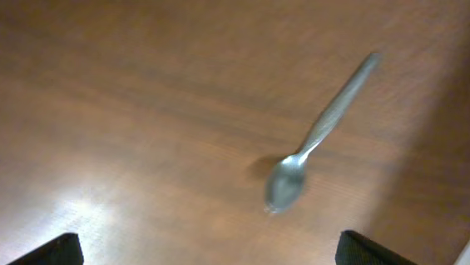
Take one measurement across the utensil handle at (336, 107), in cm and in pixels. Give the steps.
Physical span ≈ 8.5 cm
Opposite edges: (305, 153), (374, 53)
Span in the image = sqrt((374 - 305)^2 + (153 - 53)^2) = 121 px
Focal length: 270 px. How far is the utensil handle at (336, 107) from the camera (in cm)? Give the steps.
Depth = focal length * physical span / span in the image = 270 * 8.5 / 121 = 19.0 cm
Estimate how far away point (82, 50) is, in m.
0.236
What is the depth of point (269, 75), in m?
0.205
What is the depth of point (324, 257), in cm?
21.6
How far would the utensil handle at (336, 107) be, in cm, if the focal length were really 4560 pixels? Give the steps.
Depth = focal length * physical span / span in the image = 4560 * 8.5 / 121 = 320.3 cm
